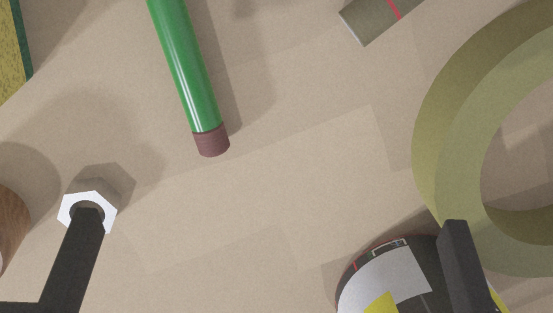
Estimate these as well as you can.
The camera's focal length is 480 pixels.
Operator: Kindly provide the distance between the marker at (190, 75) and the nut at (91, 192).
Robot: approximately 58 millimetres
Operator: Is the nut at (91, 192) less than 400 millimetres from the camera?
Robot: yes
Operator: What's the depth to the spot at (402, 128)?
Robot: approximately 185 millimetres
